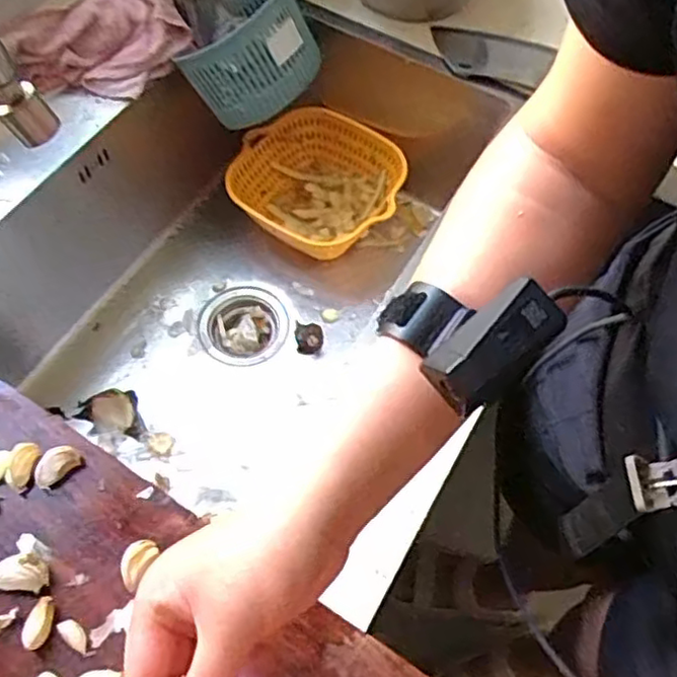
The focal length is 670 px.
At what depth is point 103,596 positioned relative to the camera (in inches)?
18.01

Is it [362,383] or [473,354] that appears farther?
[362,383]

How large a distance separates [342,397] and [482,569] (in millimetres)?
568

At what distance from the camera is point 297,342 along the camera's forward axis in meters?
0.825

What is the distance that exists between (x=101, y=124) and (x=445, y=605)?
3.083 ft

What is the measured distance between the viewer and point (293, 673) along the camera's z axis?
44.4 centimetres

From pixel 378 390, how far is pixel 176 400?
236mm

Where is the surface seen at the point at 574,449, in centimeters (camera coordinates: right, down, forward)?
(18.3, 8.6, 52.5)

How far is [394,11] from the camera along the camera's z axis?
0.776m

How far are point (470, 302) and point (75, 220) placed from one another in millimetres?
521

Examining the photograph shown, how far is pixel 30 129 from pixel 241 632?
309mm

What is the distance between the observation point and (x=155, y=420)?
757mm

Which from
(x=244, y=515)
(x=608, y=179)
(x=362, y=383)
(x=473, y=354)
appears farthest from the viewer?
(x=362, y=383)

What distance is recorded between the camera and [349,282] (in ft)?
2.881

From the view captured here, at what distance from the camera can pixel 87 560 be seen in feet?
1.538

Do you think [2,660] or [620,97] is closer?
[620,97]

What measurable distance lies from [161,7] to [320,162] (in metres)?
0.304

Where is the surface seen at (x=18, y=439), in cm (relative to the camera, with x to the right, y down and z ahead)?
(-23.8, 7.5, 50.3)

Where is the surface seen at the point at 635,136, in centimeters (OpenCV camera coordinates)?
(15.0, -10.2, 33.5)

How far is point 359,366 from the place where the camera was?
814mm

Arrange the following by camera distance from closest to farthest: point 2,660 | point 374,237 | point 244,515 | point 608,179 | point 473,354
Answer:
point 473,354 → point 608,179 → point 2,660 → point 244,515 → point 374,237

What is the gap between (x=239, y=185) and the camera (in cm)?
86.6

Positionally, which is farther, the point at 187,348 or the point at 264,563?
the point at 187,348
